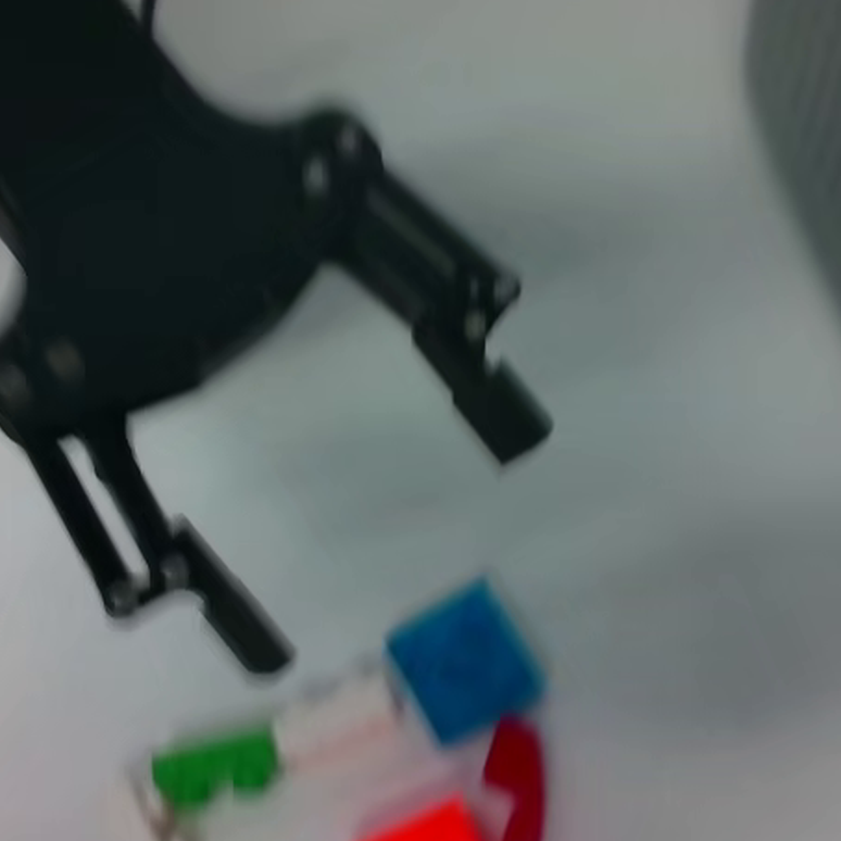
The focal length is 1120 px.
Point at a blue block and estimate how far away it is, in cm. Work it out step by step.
Location: (465, 660)
Endpoints: (432, 607), (498, 718)
Size in the image = √((498 - 432)² + (718 - 607)²) = 129 px
Real size ≈ 3.3 cm
Depth = focal length × real size / size in the image = 1120 × 3.3 / 129 = 28.7 cm
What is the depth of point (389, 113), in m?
0.378
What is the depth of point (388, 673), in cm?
29.9
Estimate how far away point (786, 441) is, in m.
0.310
